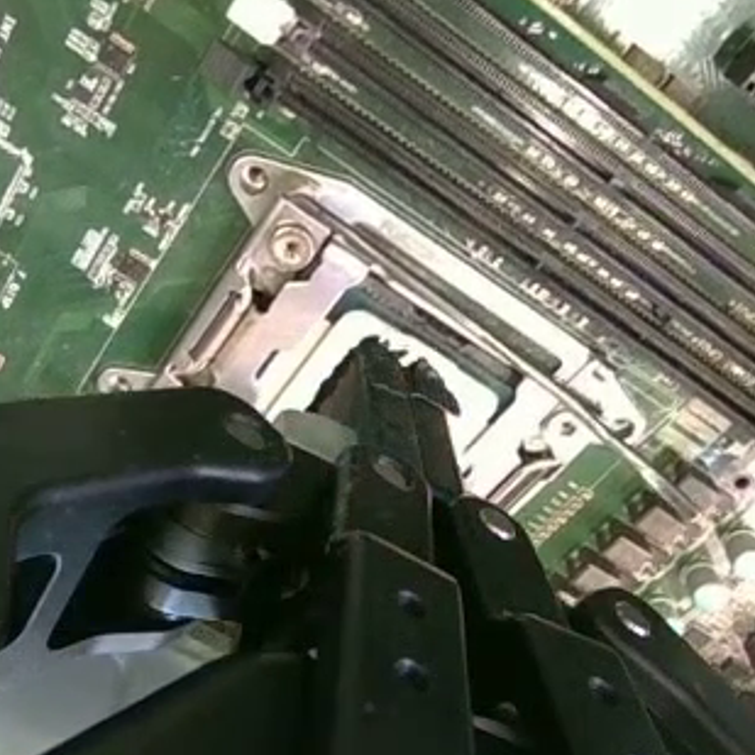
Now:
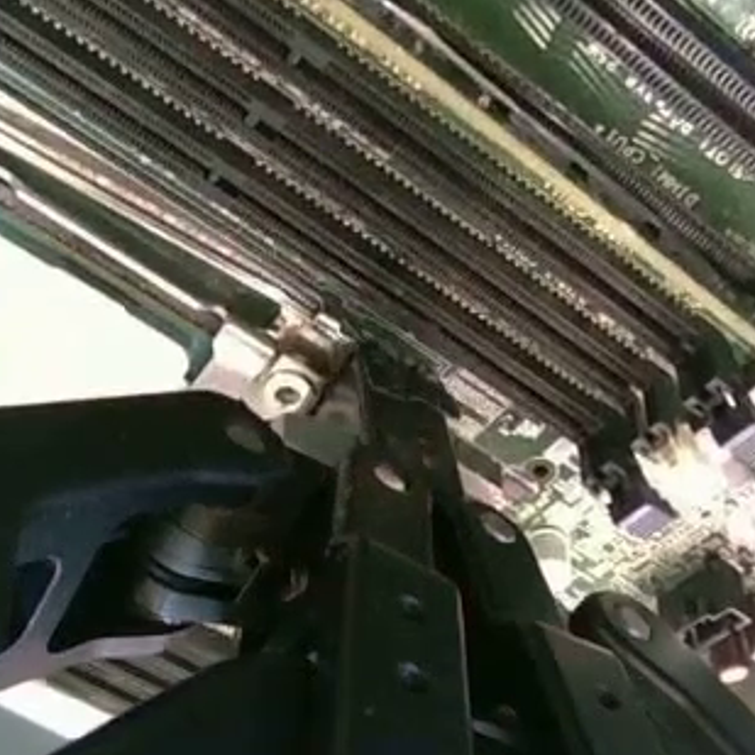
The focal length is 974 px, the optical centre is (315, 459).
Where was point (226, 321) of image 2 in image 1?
[525, 373]
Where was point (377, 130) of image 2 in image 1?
[658, 230]
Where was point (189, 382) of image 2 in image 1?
[491, 420]
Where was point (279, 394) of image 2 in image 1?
[562, 428]
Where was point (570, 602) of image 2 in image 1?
out of view
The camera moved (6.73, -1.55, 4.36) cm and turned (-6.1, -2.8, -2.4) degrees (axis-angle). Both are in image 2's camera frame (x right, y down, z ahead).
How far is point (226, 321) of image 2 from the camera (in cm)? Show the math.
Same point in image 1: (525, 373)
Lens distortion: small
Corrected for the turn = (525, 373) rotated by (6.1, 2.8, 2.4) degrees = (585, 276)
Disparity in x = 585 - 226 = 359 px
Pixels from centre = 585 - 315 = 270 px
Depth = (focal length * move right - pixels from centre * move ahead) / disparity = (974 * 6.73 - 270 * 4.36) / 359 = (6555.02 - 1177.2) / 359 = 5377.82 / 359 = 15.0 cm
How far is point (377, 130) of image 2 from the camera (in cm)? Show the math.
Same point in image 1: (658, 230)
Lens distortion: small
Corrected for the turn = (658, 230) rotated by (6.1, 2.8, 2.4) degrees = (736, 128)
Disparity in x = 736 - 377 = 359 px
Pixels from centre = 736 - 315 = 421 px
Depth = (focal length * move right - pixels from centre * move ahead) / disparity = (974 * 6.73 - 421 * 4.36) / 359 = (6555.02 - 1835.56) / 359 = 4719.46 / 359 = 13.1 cm
